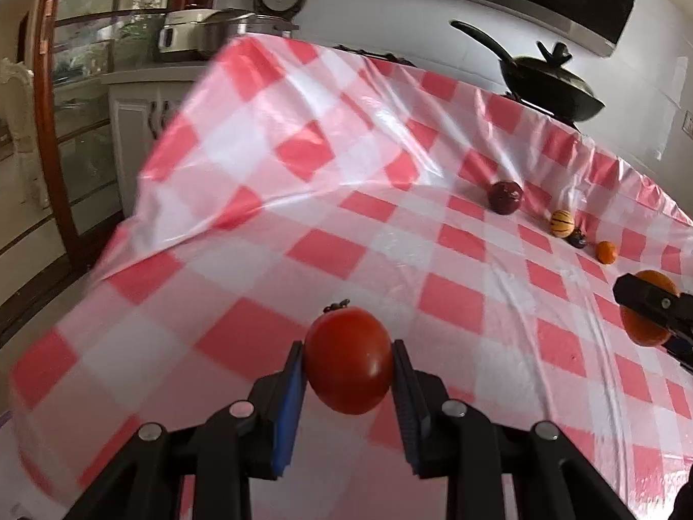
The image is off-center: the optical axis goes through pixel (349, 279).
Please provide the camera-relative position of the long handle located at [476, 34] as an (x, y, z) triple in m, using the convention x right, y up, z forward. (0.251, 0.474, 0.446)
